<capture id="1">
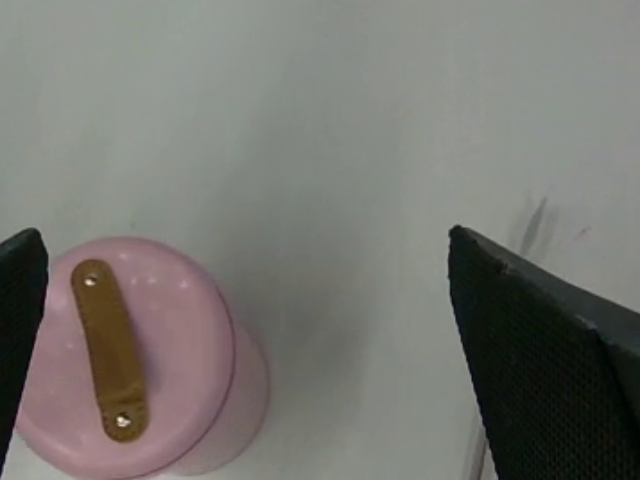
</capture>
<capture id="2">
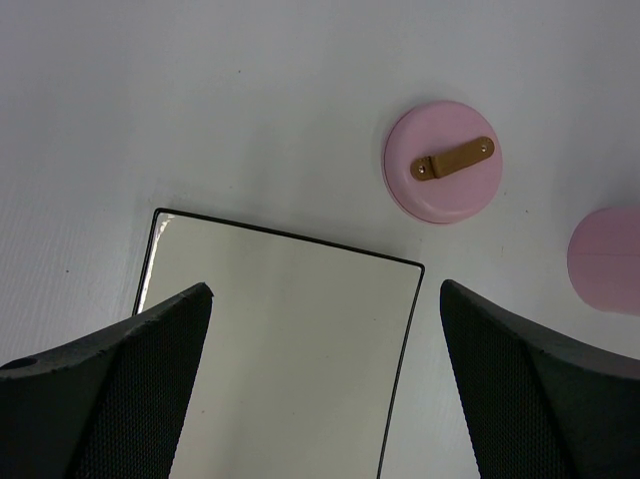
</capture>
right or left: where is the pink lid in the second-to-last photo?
left
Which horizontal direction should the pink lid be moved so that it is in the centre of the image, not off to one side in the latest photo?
left
